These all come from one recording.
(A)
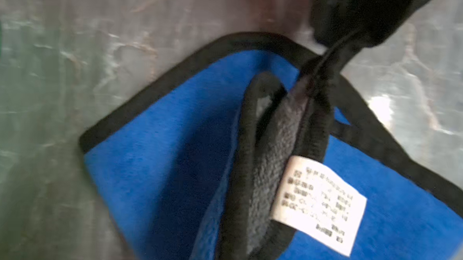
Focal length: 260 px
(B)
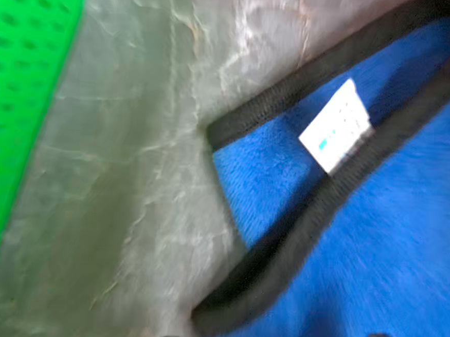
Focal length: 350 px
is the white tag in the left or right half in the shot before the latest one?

right

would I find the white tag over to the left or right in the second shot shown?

right

